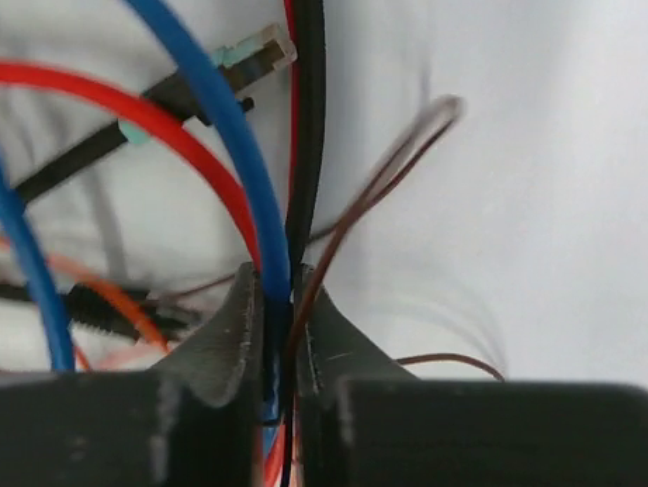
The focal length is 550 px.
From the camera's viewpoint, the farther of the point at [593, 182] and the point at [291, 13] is the point at [593, 182].
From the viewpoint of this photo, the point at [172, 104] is 129 millimeters away.
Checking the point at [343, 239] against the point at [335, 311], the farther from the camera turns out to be the point at [343, 239].
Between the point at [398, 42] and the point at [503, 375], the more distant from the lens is the point at [503, 375].
